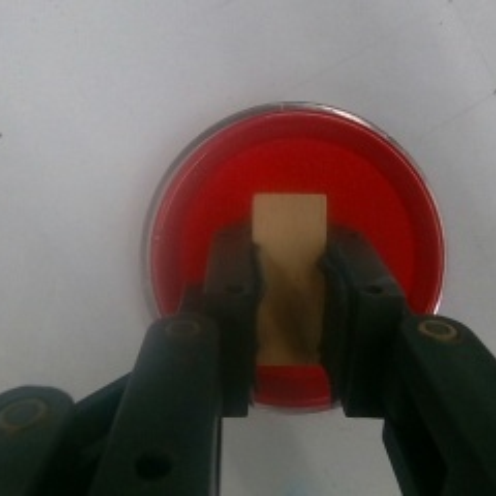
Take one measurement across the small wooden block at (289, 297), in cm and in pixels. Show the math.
Physical span ≈ 3.4 cm
Edge pixels: (289, 195), (289, 362)
Span in the image = 362 - 195 = 167 px
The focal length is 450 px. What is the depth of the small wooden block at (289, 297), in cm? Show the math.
Depth = focal length · physical span / span in the image = 450 · 3.4 / 167 = 9.2 cm
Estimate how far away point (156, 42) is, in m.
0.12
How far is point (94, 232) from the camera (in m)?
0.12
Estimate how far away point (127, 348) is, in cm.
12.5
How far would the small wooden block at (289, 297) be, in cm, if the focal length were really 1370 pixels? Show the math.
Depth = focal length · physical span / span in the image = 1370 · 3.4 / 167 = 27.9 cm
